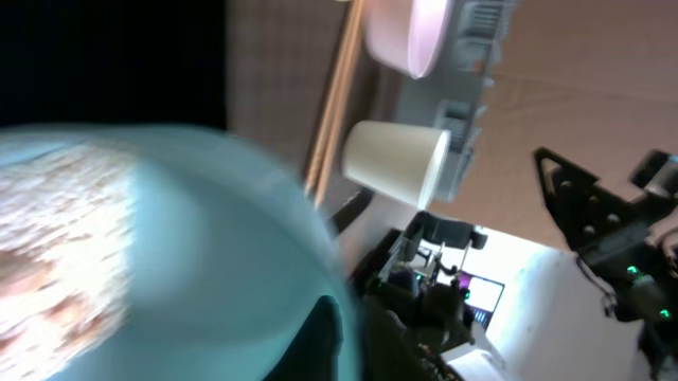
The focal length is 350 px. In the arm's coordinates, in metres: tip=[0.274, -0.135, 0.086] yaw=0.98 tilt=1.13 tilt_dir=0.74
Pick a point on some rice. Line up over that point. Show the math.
Rice: pixel (65, 191)
Where the gripper would land: (147, 226)
Offset right in the picture ≈ -0.013 m
Offset up in the picture ≈ 0.023 m
Picture right, in the arm's axes = (cos(yaw), sin(yaw)) = (cos(0.98), sin(0.98)) = (0.557, 0.830)
Picture up, in the arm's axes = (-sin(yaw), cos(yaw)) = (-0.830, 0.557)
Move = offset right · picture right + offset up · picture up = -0.013 · (0.557, 0.830) + 0.023 · (-0.830, 0.557) = (-0.026, 0.002) m
Goal = tip + move = (0.274, -0.135) + (-0.026, 0.002) = (0.248, -0.133) m
Length of the move = √((-0.026)² + 0.002²) = 0.026 m
Lined up already (within 0.02 m)? 0.026 ≥ 0.02, so no
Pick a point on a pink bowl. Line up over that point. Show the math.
Pink bowl: pixel (406, 25)
Where the gripper would land: (147, 226)
Offset right in the picture ≈ 0.221 m
Offset up in the picture ≈ 0.022 m
Picture right, in the arm's axes = (cos(yaw), sin(yaw)) = (cos(0.98), sin(0.98)) = (0.557, 0.830)
Picture up, in the arm's axes = (-sin(yaw), cos(yaw)) = (-0.830, 0.557)
Move = offset right · picture right + offset up · picture up = 0.221 · (0.557, 0.830) + 0.022 · (-0.830, 0.557) = (0.105, 0.196) m
Goal = tip + move = (0.274, -0.135) + (0.105, 0.196) = (0.379, 0.061) m
Length of the move = √(0.105² + 0.196²) = 0.222 m
Lined up already (within 0.02 m)? 0.222 ≥ 0.02, so no
